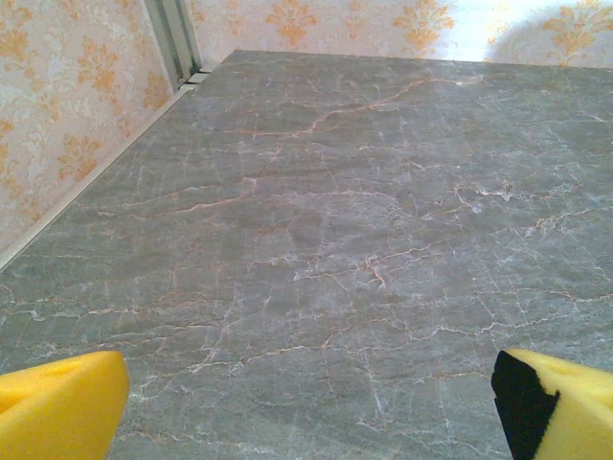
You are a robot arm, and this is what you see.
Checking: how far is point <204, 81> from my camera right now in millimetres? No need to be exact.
about 410mm
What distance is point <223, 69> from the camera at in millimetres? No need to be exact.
about 429mm
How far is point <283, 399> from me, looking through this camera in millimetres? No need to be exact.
about 169mm
